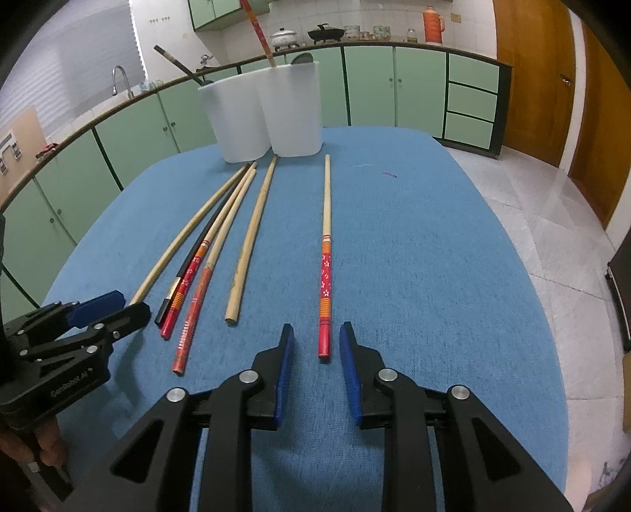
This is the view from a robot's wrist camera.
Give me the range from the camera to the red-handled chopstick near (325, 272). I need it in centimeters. 14.9 centimeters
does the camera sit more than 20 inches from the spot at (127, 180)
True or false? True
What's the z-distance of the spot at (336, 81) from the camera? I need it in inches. 55.2 inches
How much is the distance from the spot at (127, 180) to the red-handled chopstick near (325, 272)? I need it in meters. 1.536 meters
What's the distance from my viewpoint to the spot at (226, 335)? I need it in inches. 5.2 inches
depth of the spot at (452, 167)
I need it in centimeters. 23.7 centimeters
